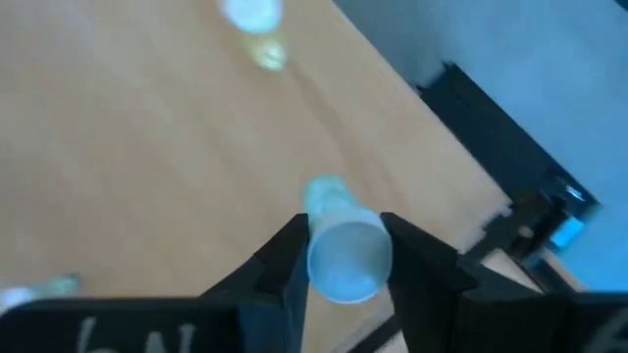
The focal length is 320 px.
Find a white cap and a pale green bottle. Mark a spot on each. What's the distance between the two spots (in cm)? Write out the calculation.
White cap: at (319, 250), depth: about 8.3 cm
Pale green bottle: at (334, 211), depth: about 9.0 cm
Offset in the image plane: about 1.1 cm
Depth offset = 9.0 - 8.3 = 0.7 cm
Straight-line distance = sqrt(offset in the image plane^2 + depth offset^2) = sqrt(1.1^2 + 0.7^2) = 1.3 cm
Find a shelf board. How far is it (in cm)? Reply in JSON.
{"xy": [147, 147], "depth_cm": 20.9}
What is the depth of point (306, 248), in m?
0.088
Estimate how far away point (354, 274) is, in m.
0.085
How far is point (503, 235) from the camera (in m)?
0.166
